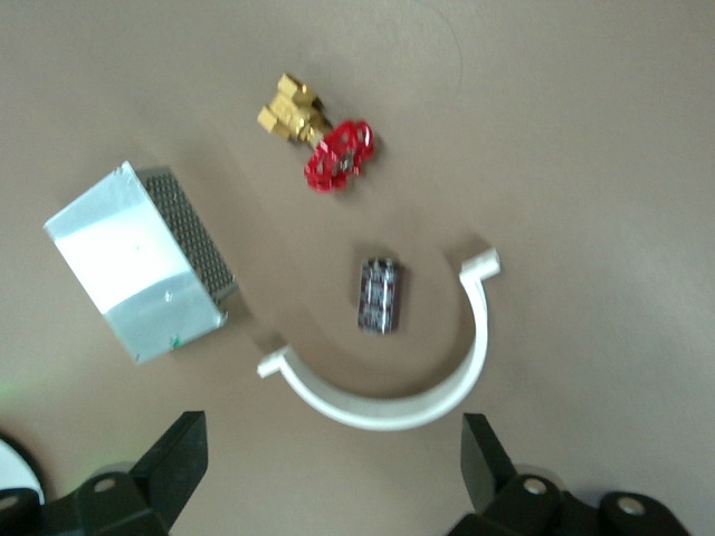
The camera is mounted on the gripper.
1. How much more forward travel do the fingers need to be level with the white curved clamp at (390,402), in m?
0.174 metres
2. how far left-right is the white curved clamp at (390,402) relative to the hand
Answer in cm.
3.3 centimetres to the right
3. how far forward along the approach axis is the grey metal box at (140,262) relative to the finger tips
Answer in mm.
156 millimetres
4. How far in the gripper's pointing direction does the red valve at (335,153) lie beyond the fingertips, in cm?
9.9 centimetres
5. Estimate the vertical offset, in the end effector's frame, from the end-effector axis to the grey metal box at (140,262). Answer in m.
0.056 metres up
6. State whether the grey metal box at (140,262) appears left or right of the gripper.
Left
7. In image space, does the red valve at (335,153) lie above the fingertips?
Yes
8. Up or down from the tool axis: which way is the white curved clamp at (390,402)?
Down
